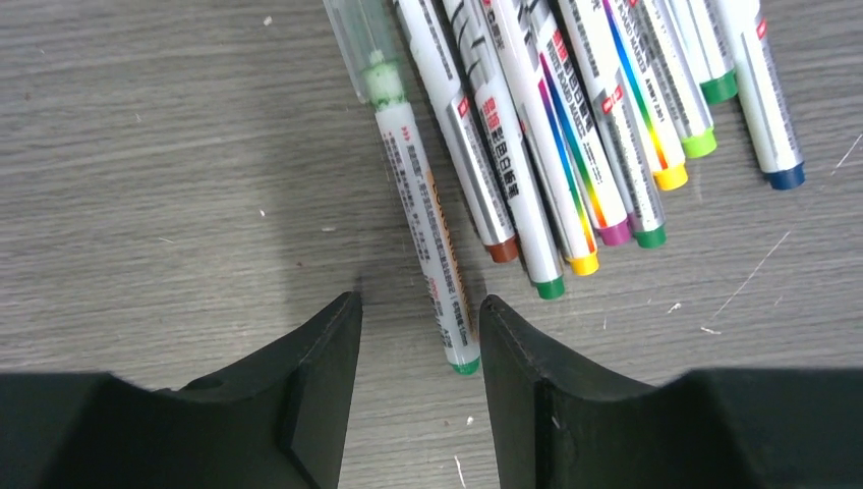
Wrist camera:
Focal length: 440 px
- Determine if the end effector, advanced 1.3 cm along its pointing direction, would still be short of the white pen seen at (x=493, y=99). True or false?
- True
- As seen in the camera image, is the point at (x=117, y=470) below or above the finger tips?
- Below
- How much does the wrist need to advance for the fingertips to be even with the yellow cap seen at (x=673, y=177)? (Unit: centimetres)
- Roughly 2.1 cm
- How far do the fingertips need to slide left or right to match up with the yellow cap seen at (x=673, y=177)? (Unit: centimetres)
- 7.9 cm right
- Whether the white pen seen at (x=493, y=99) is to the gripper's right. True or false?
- True
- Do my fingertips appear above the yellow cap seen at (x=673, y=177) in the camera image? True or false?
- False
